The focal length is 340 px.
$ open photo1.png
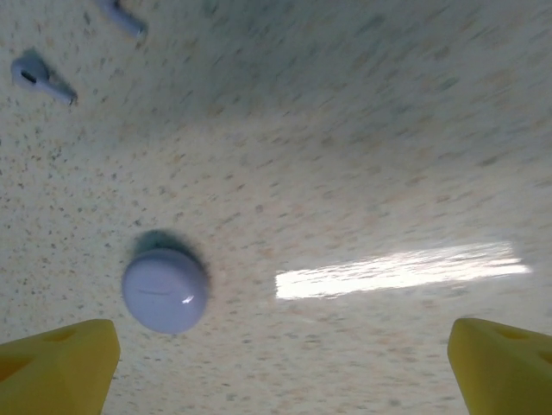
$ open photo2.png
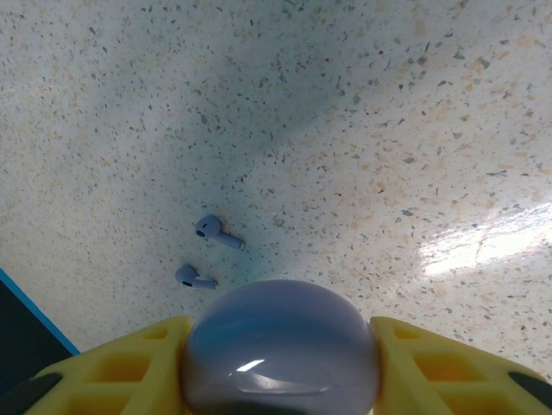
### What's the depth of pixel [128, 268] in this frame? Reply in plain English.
Roughly 30.5cm.

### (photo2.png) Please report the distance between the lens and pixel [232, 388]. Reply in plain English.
Its depth is about 7.4cm.

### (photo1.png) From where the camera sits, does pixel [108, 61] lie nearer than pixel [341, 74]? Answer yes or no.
No

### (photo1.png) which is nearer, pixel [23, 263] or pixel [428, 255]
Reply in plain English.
Pixel [428, 255], by the look of it.

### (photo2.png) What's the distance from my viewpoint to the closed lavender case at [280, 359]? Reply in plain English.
About 7.3cm from the camera.

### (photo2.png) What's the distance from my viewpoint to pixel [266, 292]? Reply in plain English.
About 8.1cm.

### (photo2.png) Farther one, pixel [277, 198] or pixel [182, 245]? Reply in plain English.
Pixel [182, 245], by depth.

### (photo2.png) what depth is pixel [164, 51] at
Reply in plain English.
Somewhere near 17.8cm.

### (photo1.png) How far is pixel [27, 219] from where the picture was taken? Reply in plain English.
Its depth is about 21.0cm.

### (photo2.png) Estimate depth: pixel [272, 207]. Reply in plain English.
Pixel [272, 207] sits about 19.6cm away.

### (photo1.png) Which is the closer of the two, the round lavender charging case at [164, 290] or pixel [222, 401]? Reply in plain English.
The round lavender charging case at [164, 290], it seems.

